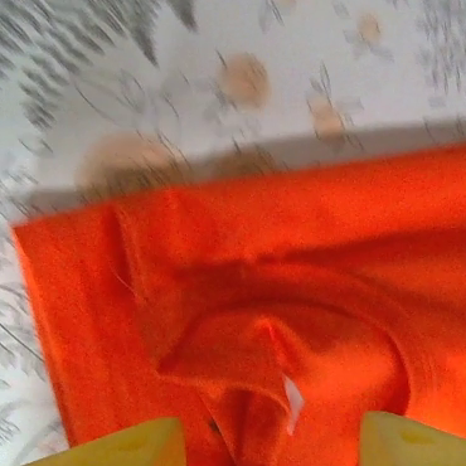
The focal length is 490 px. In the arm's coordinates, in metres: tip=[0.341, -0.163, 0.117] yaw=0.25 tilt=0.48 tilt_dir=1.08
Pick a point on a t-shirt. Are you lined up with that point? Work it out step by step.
T-shirt: at (436, 273)
Going straight down, the gripper lands at: (203, 349)
Gap right in the image ≈ 0.099 m
Gap up in the image ≈ 0.016 m
Image right, in the arm's axes = (cos(yaw), sin(yaw)) = (cos(0.25), sin(0.25)) = (0.969, 0.247)
Image up, in the arm's axes = (-sin(yaw), cos(yaw)) = (-0.247, 0.969)
Move = gap right × image right + gap up × image up = 0.099 × (0.969, 0.247) + 0.016 × (-0.247, 0.969) = (0.092, 0.040) m
Goal = tip + move = (0.341, -0.163) + (0.092, 0.040) = (0.433, -0.123) m
Length of the move = √(0.092² + 0.040²) = 0.100 m
Lined up (within 0.02 m)? 0.100 ≥ 0.02, so no
